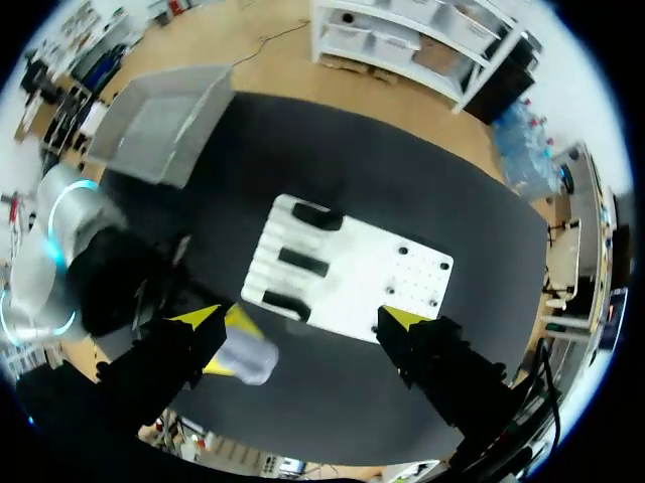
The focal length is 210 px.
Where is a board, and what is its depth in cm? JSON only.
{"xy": [348, 277], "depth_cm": 28.7}
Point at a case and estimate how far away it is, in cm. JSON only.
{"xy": [248, 358], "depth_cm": 13.1}
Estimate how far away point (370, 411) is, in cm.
26.1
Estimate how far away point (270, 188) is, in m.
0.313
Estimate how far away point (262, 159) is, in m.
0.320
